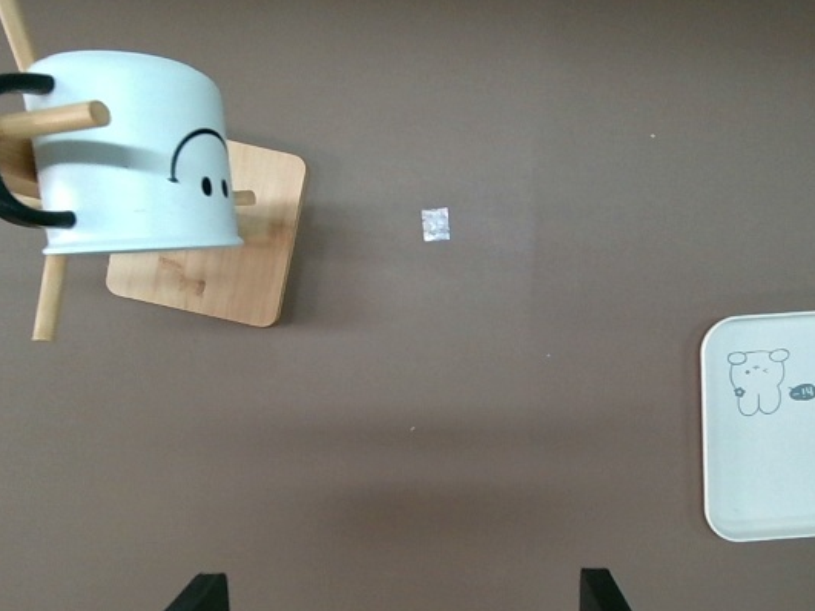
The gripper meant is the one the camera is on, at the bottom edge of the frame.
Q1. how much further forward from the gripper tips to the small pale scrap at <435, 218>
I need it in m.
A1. approximately 0.403 m

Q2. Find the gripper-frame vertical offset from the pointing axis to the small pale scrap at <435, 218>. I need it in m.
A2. up 0.158 m

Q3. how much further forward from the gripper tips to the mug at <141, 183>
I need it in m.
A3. approximately 0.117 m

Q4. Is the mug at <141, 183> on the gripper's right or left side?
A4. left

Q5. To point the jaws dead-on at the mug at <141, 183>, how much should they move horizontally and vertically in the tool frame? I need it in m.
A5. left 0.128 m, then up 0.133 m

